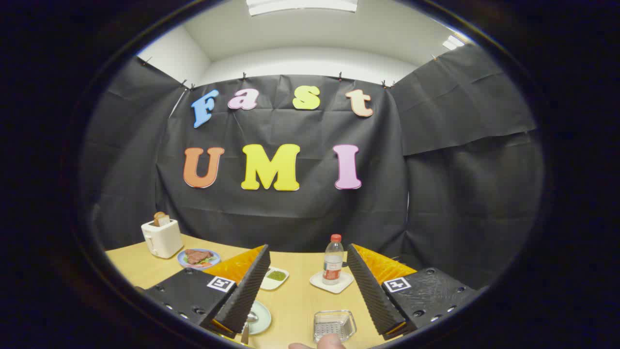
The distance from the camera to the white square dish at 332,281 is 15.6 inches.
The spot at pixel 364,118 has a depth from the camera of 40.9 inches.
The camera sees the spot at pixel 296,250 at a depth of 32.5 inches.
